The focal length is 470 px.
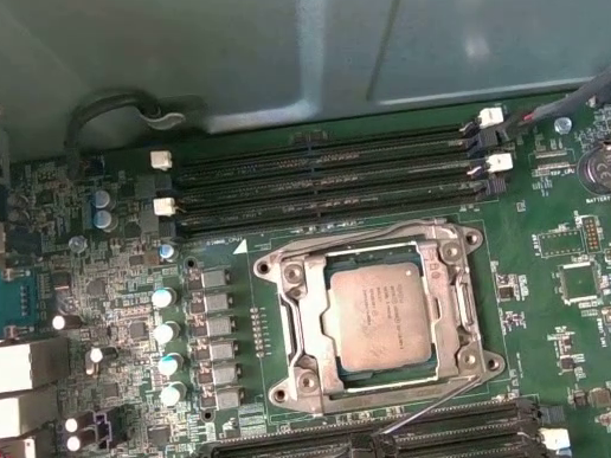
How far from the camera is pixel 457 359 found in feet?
0.646

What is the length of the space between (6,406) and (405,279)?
0.163 meters

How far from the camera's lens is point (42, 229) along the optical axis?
0.213 meters

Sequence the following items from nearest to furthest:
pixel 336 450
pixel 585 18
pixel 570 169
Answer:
1. pixel 585 18
2. pixel 336 450
3. pixel 570 169

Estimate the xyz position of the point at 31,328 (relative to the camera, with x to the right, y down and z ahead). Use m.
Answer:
(-0.120, 0.044, 0.206)

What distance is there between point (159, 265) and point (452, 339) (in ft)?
0.431

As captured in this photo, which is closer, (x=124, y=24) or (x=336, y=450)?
(x=124, y=24)

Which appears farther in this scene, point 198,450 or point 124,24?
point 198,450

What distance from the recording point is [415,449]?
0.637ft

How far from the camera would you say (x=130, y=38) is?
0.477 ft

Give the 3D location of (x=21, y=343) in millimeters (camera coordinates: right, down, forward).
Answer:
(-110, 45, 183)

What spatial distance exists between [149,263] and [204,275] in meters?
0.027

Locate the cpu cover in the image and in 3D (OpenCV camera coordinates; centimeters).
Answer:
(304, 336), at (0.0, 4.6, 19.9)

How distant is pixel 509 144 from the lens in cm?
21.4

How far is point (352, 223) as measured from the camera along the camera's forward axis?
0.691ft

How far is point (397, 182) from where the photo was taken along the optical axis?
0.211 m

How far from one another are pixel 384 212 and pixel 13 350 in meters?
0.159

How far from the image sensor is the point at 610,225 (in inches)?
8.30
